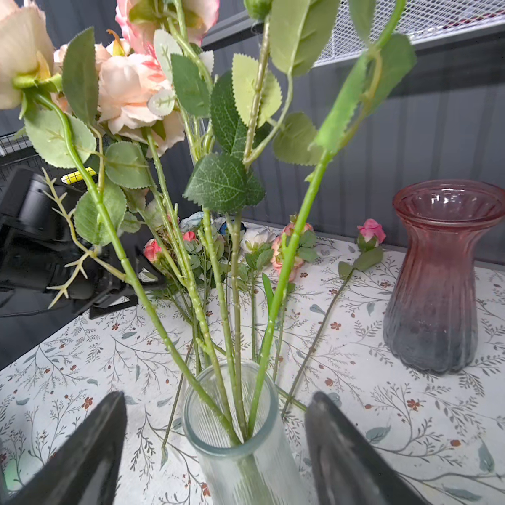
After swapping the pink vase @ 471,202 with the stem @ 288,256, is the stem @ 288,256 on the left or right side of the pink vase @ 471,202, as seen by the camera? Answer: Right.
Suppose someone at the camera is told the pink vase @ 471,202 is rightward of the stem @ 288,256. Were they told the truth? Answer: Yes.
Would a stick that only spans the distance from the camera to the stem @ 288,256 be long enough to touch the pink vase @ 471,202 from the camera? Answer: No.
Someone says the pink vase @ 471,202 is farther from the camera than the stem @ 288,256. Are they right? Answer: Yes.
